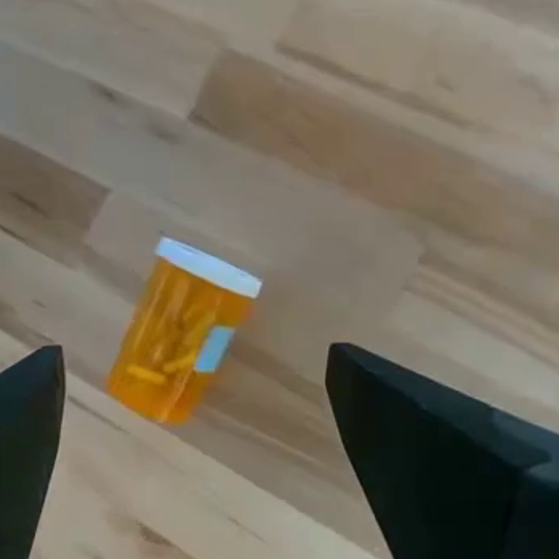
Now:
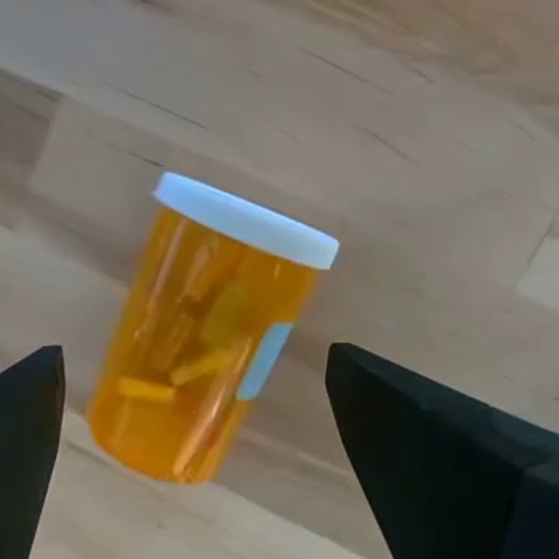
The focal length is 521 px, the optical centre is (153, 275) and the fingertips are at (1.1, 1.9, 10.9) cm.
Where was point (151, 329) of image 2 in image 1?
[148, 333]
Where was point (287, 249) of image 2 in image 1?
[230, 284]
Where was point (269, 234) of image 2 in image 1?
[220, 275]
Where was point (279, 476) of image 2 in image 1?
[224, 436]
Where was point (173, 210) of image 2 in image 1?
[164, 260]
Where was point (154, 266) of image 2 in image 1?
[151, 294]
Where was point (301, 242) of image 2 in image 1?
[239, 281]
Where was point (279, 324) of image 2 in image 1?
[220, 327]
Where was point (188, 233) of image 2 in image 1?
[171, 273]
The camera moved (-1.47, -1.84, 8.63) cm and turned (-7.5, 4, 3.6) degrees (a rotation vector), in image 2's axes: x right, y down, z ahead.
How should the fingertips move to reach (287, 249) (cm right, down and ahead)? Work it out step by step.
Same point in image 1: (230, 284)
Lens distortion: small
Corrected for the turn = (230, 284) rotated by (7.5, -4, -3.6) degrees = (192, 212)
Disparity in x = 192 − 287 = -95 px
Pixels from centre = 192 − 153 = 39 px
Depth = (focal length × move right − pixels from centre × move ahead) / disparity = (521 × (-1.47) − 39 × 8.63) / (-95) = (-765.87 − 336.57) / (-95) = -1102.44 / (-95) = 11.6 cm
Right of the camera = (x − centre x) × depth / focal length = (287 − 153) × 11.6 / 521 = 3.0 cm
Down from the camera = (y − centre y) × depth / focal length = (249 − 275) × 11.6 / 521 = -0.6 cm
From the fingertips = (right, down, depth) − fingertips = (3.0, -0.6, 11.6) − (1.1, 1.9, 10.9) = (1.9, -2.5, 0.7) cm
Would closing now pinch that exact spot? no
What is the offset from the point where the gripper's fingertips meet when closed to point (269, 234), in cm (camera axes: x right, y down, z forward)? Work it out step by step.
Same point in image 1: (220, 275)
Lens distortion: small
Corrected for the turn = (220, 275) rotated by (7.5, -4, -3.6) degrees = (181, 204)
Disparity in x = 181 − 269 = -88 px
Pixels from centre = 181 − 153 = 28 px
Depth = (focal length × move right − pixels from centre × move ahead) / disparity = (521 × (-1.47) − 28 × 8.63) / (-88) = (-765.87 − 241.64) / (-88) = -1007.51 / (-88) = 11.4 cm
Right of the camera = (x − centre x) × depth / focal length = (269 − 153) × 11.4 / 521 = 2.5 cm
Down from the camera = (y − centre y) × depth / focal length = (234 − 275) × 11.4 / 521 = -0.9 cm
From the fingertips = (right, down, depth) − fingertips = (2.5, -0.9, 11.4) − (1.1, 1.9, 10.9) = (1.4, -2.8, 0.5) cm
Would closing now pinch that exact spot? no
